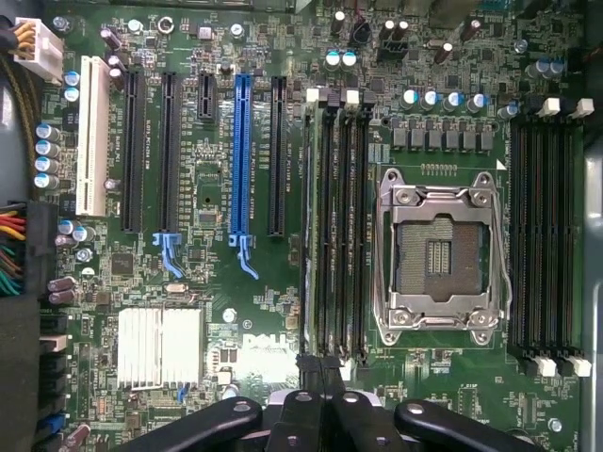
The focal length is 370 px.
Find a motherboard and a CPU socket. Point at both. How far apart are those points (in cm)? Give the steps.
Motherboard: at (323, 178), depth ≈ 21.6 cm
CPU socket: at (438, 268), depth ≈ 21.7 cm
Difference in the image plane ≈ 8.6 cm
Depth difference = 21.7 - 21.6 = 0.1 cm
Total distance = sqrt(difference in the image plane^2 + depth difference^2) = sqrt(8.6^2 + 0.1^2) = 8.6 cm
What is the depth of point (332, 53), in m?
0.210
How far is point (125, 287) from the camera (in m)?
0.211
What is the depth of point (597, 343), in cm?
21.5
